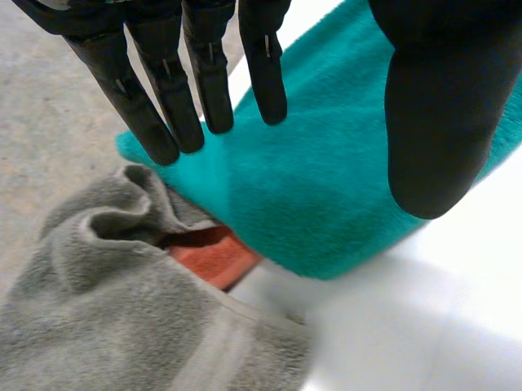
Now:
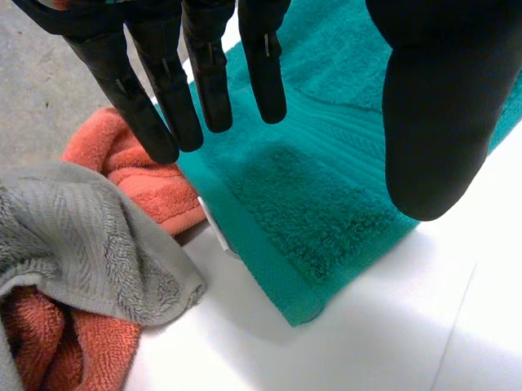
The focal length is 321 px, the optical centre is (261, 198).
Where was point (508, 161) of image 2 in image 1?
[472, 257]
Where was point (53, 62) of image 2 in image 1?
[95, 130]
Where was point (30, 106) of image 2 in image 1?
[80, 171]
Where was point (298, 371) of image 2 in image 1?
out of view
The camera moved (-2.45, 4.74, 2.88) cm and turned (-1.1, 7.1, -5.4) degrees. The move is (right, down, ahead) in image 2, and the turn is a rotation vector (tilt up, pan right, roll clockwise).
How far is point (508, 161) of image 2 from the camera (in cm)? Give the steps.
In image 1: (472, 257)
Lens distortion: small
Corrected for the turn = (472, 257) rotated by (1.1, -7.1, 5.4) degrees = (413, 263)
Disparity in y = 263 - 161 = 102 px
Pixels from centre = 263 - 198 = 65 px
Depth = (focal length × move down - pixels from centre × move ahead) / disparity = (321 × 4.74 - 65 × 2.88) / 102 = (1521.54 - 187.2) / 102 = 1334.34 / 102 = 13.1 cm
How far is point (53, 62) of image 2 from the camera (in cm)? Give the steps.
In image 1: (95, 130)
Lens distortion: small
Corrected for the turn = (95, 130) rotated by (1.1, -7.1, 5.4) degrees = (48, 100)
Disparity in y = 100 - 62 = 38 px
Pixels from centre = 100 - 198 = -98 px
Depth = (focal length × move down - pixels from centre × move ahead) / disparity = (321 × 4.74 - (-98) × 2.88) / 38 = (1521.54 - (-282.24)) / 38 = 1803.78 / 38 = 47.5 cm
